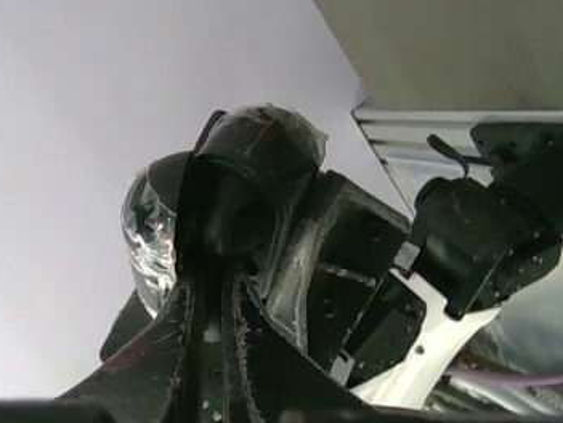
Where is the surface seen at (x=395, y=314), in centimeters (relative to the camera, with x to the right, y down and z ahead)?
(6.2, 5.7, 35.2)

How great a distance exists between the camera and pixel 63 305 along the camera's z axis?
659 mm

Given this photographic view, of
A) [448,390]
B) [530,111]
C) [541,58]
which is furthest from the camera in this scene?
[448,390]

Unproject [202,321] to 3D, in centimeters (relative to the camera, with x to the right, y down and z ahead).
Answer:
(-1.3, 1.9, 10.7)

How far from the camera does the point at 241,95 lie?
2.288 feet

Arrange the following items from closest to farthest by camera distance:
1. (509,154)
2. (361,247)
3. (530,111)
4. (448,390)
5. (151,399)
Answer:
(151,399) → (361,247) → (530,111) → (509,154) → (448,390)

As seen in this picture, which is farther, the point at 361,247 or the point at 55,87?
the point at 55,87

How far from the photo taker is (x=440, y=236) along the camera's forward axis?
1.441ft

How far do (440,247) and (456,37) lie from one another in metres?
0.18

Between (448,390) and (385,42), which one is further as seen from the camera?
(448,390)

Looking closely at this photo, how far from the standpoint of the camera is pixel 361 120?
0.75 metres

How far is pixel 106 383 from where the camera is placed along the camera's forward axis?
81 millimetres

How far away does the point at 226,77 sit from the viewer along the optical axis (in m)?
0.69

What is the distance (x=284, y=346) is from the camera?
0.10 m

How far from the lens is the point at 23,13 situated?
1.965ft

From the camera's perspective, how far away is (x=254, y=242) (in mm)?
148

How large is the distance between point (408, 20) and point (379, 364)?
0.31 metres

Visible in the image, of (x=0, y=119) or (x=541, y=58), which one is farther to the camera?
(x=0, y=119)

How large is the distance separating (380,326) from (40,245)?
423 millimetres

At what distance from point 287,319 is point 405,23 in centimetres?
44.0

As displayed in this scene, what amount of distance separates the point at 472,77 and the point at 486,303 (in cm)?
19.8

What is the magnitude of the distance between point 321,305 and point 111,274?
491mm

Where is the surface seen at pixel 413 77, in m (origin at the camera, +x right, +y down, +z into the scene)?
(0.124, -0.127, 0.605)
